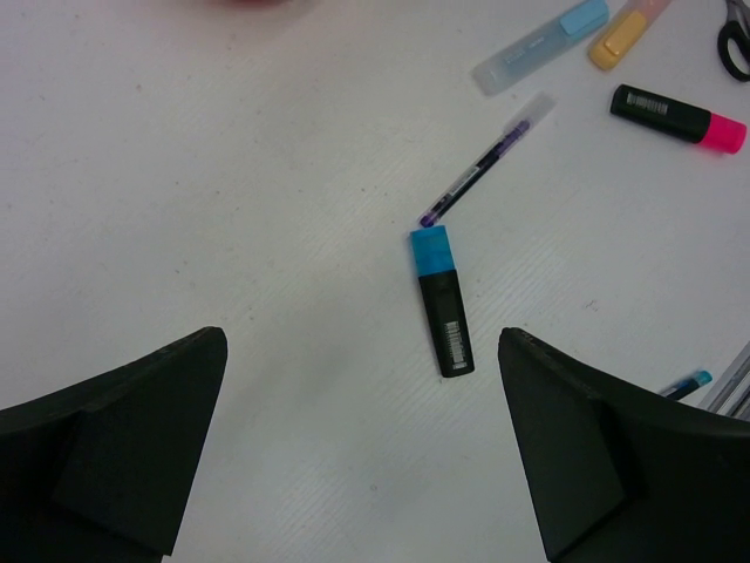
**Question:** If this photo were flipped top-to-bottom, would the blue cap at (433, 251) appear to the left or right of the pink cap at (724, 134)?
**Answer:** Left

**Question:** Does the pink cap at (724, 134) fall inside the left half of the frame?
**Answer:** No

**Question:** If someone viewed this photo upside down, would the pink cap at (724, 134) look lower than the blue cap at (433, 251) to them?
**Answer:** Yes

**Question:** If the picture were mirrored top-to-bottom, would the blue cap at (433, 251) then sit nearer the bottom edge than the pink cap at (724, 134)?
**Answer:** No

